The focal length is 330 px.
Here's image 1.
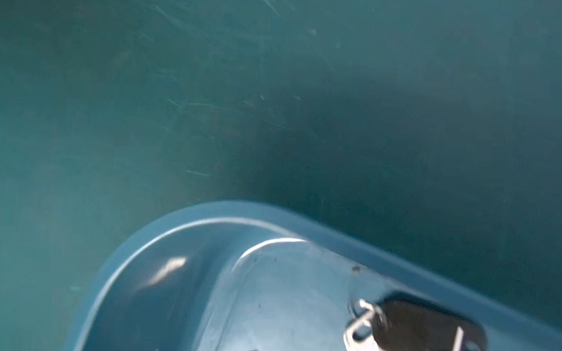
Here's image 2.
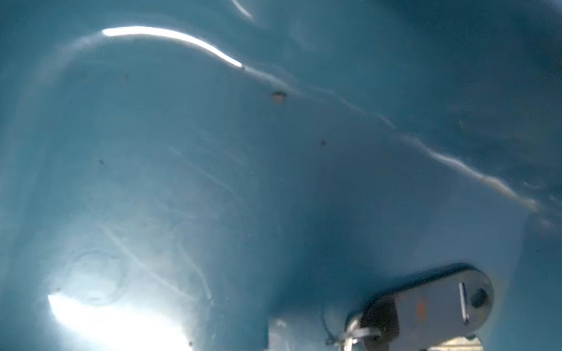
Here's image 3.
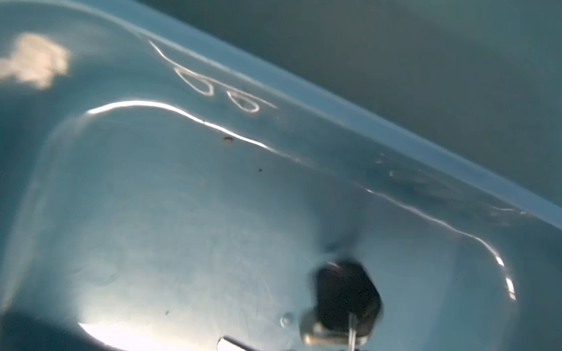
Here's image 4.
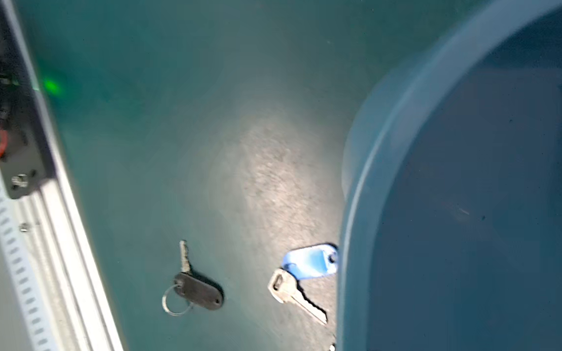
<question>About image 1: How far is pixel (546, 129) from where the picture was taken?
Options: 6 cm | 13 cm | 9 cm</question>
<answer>13 cm</answer>
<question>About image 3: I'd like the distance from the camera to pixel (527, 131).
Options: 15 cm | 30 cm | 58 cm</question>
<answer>15 cm</answer>
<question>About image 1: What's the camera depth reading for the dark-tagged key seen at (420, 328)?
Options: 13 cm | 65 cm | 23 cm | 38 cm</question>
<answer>13 cm</answer>
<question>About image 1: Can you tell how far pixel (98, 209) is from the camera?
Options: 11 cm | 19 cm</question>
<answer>19 cm</answer>
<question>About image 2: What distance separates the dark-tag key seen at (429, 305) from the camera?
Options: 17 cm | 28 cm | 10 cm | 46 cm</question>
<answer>10 cm</answer>
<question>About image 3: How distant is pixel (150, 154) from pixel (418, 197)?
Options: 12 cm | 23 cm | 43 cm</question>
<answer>12 cm</answer>
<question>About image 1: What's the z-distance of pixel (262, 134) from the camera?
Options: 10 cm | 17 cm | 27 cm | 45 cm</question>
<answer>17 cm</answer>
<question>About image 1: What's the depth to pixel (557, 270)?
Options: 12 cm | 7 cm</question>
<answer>12 cm</answer>
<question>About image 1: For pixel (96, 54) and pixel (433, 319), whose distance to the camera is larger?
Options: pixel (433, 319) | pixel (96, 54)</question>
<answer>pixel (96, 54)</answer>
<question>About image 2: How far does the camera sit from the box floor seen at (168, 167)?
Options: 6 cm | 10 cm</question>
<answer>10 cm</answer>
